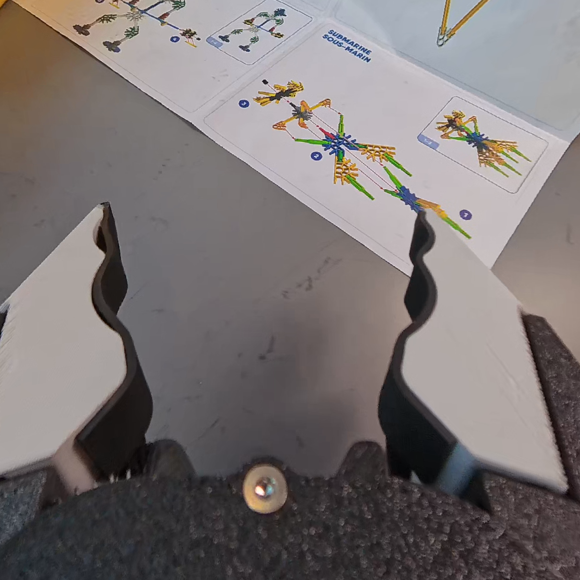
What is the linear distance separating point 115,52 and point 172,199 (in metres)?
0.136

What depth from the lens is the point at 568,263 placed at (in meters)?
0.213

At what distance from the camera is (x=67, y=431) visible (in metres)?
0.063

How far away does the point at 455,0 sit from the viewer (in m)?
0.229

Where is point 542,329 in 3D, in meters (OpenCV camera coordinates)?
(0.053, 0.007, 0.087)

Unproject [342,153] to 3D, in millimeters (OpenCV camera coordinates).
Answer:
(31, -85, 228)

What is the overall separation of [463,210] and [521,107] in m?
0.092

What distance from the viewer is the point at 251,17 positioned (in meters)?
0.271

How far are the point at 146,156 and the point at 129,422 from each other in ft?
0.611

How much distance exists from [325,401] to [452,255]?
0.095m

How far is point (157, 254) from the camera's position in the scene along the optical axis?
194 mm

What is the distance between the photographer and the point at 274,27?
26.8 centimetres

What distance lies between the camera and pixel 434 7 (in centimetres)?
23.8

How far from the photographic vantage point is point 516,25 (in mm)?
222

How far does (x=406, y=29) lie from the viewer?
252mm

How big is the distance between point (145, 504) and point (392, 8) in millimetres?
312

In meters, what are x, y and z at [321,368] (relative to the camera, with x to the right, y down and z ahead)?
(0.013, 0.034, 0.182)
